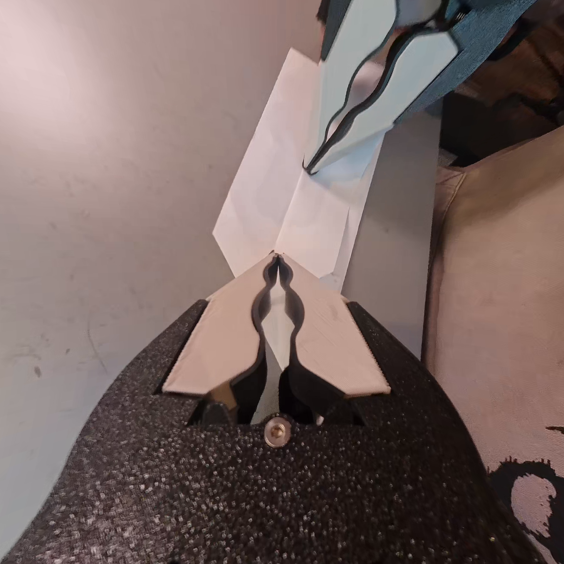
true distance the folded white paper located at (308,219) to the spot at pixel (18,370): 20.4 cm
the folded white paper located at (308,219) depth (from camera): 19.2 cm
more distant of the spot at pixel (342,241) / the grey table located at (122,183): the spot at pixel (342,241)
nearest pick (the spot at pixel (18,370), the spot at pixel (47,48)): the spot at pixel (18,370)
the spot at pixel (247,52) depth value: 19.4 cm
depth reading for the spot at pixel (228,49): 19.0 cm
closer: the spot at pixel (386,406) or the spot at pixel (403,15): the spot at pixel (386,406)
